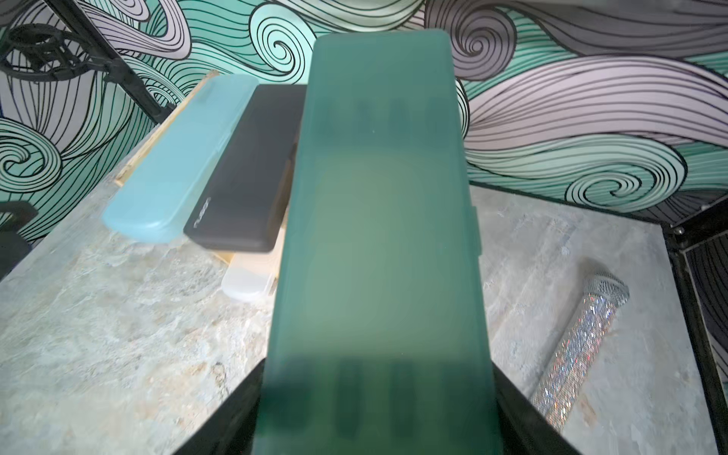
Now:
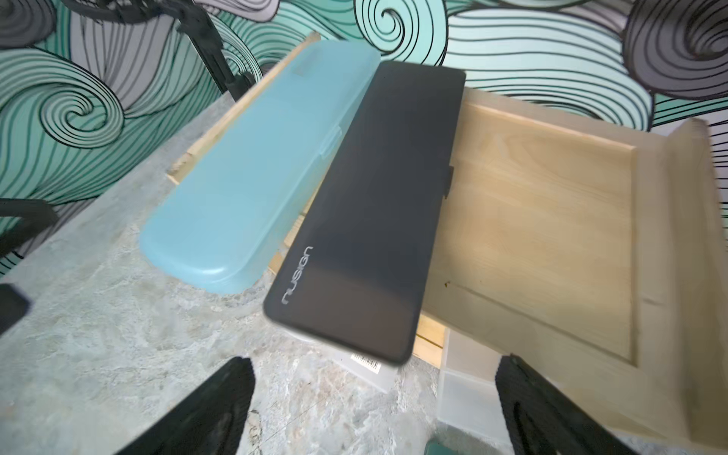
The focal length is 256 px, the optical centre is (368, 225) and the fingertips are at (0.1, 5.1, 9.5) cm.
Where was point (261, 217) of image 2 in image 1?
[181, 190]
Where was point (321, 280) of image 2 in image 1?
[216, 214]
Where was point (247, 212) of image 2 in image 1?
[170, 191]
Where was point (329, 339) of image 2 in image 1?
[222, 240]
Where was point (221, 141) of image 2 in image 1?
[150, 153]
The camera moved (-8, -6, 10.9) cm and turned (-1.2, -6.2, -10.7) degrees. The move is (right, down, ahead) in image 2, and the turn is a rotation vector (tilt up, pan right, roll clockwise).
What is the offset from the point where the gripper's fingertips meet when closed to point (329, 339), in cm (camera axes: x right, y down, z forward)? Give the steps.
Same point in image 1: (222, 240)
Lens distortion: small
With the camera's turn undone = (222, 240) rotated by (1.2, 6.2, 10.7) degrees = (257, 211)
Shift in y = 211 - 339 = -128 px
Pixels from centre = 211 - 225 = -14 px
Depth = (focal length * move down - pixels from centre * move ahead) / shift = (256 * (-6) - (-14) * 10.9) / (-128) = (-1536 - (-152.6)) / (-128) = -1383.4 / (-128) = 10.8 cm
Right of the camera: about -1.7 cm
Down from the camera: about 4.6 cm
From the fingertips = (right, down, depth) - fingertips = (-1.7, 4.6, 10.8) - (0.1, 5.1, 9.5) = (-1.8, -0.5, 1.3) cm
Would the fingertips close on that exact spot? maybe
